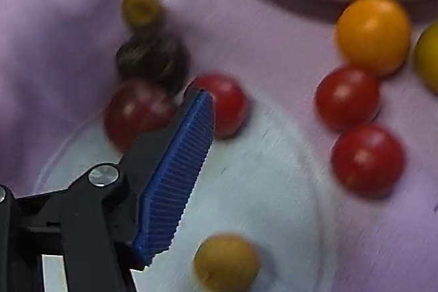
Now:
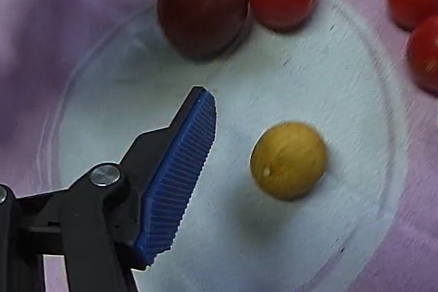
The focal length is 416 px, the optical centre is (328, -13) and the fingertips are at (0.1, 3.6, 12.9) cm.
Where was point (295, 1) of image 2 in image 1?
[227, 114]
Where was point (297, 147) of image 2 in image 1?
[230, 258]
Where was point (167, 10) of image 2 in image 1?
[111, 129]
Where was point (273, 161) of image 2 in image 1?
[211, 268]
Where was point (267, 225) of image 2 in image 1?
out of view
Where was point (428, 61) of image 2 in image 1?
[349, 174]
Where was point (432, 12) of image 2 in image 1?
[354, 124]
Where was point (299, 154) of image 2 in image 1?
[232, 263]
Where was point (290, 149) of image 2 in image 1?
[224, 259]
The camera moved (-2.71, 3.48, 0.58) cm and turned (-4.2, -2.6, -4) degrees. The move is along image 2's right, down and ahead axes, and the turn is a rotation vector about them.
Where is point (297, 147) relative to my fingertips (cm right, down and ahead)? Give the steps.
In image 1: (230, 258)
Lens distortion: too large to triangulate
Depth by eye ≈ 13.0 cm
Right of the camera ≈ -1.0 cm
Down from the camera ≈ 5.3 cm
From the fingertips = (right, down, depth) - fingertips = (-1.0, 5.3, 13.0) - (0.1, 3.6, 12.9) = (-1.1, 1.7, 0.1) cm
Between the fingers? maybe
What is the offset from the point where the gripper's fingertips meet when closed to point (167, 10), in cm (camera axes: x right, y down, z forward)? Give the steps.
In image 1: (111, 129)
Lens distortion: too large to triangulate
Depth by eye ≈ 16.1 cm
Right of the camera ≈ -6.6 cm
Down from the camera ≈ 0.9 cm
From the fingertips = (right, down, depth) - fingertips = (-6.6, 0.9, 16.1) - (0.1, 3.6, 12.9) = (-6.7, -2.7, 3.2) cm
Between the fingers? no
